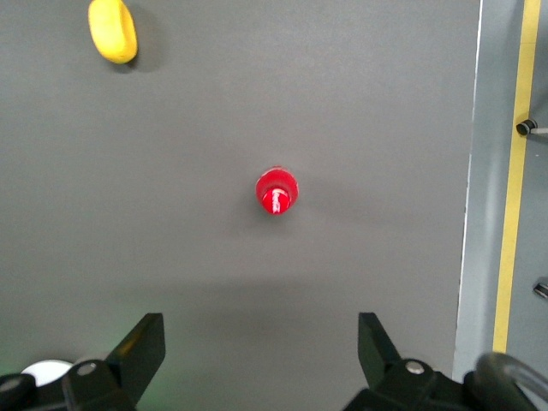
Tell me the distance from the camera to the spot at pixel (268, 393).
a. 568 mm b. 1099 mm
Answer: a
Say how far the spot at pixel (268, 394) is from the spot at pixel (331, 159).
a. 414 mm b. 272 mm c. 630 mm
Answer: a
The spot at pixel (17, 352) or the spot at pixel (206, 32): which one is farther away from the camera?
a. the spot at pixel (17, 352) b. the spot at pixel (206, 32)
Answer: a
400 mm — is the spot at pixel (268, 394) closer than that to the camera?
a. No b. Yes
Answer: a
